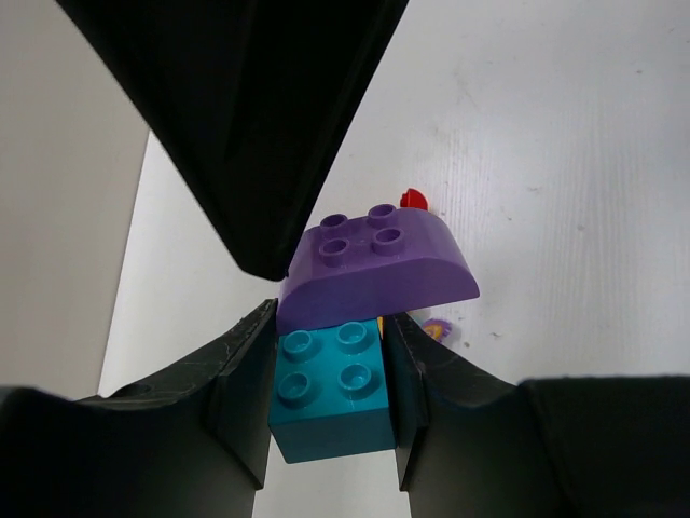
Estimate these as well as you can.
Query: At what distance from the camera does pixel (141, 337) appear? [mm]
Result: approx. 561mm
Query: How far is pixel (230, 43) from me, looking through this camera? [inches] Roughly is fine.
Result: approx. 3in
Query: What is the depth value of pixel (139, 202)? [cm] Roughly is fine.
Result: approx. 61cm
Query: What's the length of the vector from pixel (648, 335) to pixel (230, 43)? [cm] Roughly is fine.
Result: approx. 37cm
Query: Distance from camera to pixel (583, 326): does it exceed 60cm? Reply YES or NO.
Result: NO
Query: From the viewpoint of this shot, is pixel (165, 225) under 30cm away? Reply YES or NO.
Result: NO
